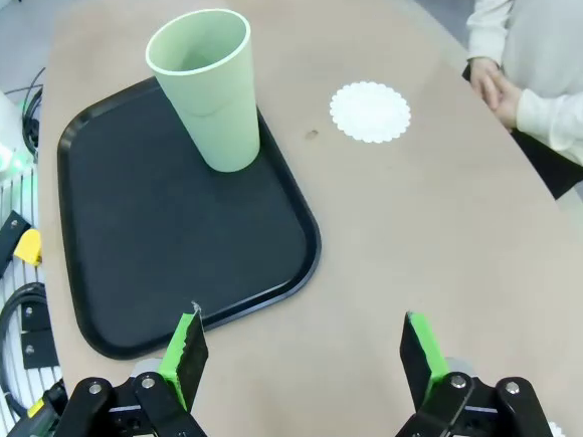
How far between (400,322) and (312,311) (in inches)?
3.30

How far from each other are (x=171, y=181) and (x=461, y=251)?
32.2cm

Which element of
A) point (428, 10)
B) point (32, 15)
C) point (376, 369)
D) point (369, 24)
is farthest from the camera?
point (32, 15)

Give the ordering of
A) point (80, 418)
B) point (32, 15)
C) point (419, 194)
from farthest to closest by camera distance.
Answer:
point (32, 15)
point (419, 194)
point (80, 418)

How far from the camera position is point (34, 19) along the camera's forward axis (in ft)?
6.91

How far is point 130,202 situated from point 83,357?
178 millimetres

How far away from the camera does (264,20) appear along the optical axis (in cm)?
50.4

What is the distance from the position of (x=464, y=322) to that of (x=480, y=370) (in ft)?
0.17

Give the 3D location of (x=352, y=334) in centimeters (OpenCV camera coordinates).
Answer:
(5.5, 10.6, 31.8)

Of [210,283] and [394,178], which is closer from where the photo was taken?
[210,283]

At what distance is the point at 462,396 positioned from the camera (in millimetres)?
83

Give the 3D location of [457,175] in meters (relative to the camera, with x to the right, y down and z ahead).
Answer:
(0.188, -0.049, 0.381)

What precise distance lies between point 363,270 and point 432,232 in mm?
85

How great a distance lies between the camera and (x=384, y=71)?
0.45m

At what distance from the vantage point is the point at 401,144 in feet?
1.31

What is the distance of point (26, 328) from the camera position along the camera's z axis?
455 millimetres

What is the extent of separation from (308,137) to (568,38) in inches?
16.23

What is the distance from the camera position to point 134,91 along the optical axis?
17.54 inches

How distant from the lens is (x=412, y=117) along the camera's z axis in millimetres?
416

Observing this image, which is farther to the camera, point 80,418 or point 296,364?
point 296,364

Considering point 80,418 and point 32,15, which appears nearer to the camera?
point 80,418

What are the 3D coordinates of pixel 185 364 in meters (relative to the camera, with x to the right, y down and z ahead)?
(-0.035, 0.048, 0.109)

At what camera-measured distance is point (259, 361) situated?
0.31 m
